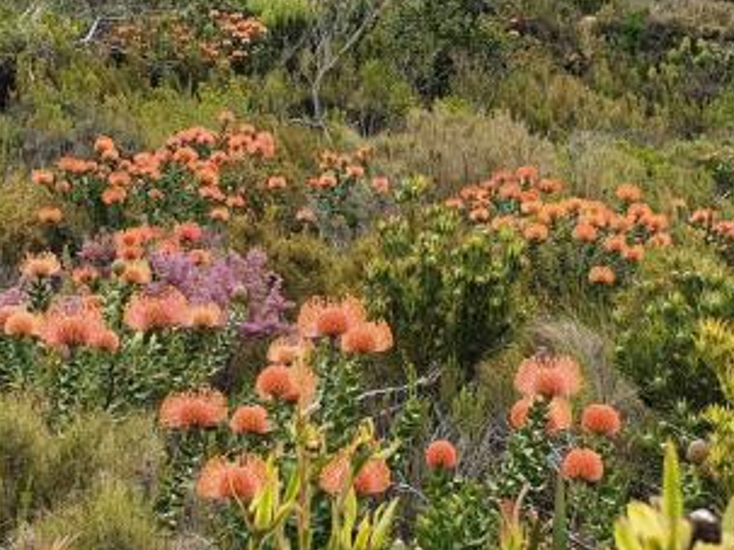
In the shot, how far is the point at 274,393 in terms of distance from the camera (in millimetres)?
2111

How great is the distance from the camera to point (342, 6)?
9.97 meters

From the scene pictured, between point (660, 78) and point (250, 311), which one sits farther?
point (660, 78)

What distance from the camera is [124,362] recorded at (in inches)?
115

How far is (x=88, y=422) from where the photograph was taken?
2764 mm

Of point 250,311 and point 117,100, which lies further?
point 117,100

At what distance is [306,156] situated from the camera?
6.40 m

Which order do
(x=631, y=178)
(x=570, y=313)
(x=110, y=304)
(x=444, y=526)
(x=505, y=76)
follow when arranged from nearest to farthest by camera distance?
(x=444, y=526)
(x=110, y=304)
(x=570, y=313)
(x=631, y=178)
(x=505, y=76)

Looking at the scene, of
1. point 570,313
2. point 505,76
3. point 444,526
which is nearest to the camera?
point 444,526

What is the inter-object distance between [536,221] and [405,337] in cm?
116

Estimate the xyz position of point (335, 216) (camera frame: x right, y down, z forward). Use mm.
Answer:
(-153, -296, 5208)

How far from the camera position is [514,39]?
10730 millimetres

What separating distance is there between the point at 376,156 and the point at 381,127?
5.10 ft

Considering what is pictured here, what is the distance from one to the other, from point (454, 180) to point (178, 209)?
180cm

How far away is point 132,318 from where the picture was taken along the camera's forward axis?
109 inches

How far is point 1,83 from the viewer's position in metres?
7.69

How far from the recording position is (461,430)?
9.93 ft

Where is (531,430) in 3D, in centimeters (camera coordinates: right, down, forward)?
(35, 32, 217)

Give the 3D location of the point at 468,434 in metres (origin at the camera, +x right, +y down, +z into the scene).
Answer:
(0.30, 0.46, 3.01)

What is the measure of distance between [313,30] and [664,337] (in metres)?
7.25

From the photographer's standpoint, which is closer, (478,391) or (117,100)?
(478,391)

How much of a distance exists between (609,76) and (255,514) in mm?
10048

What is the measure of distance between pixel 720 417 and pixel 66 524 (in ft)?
4.77
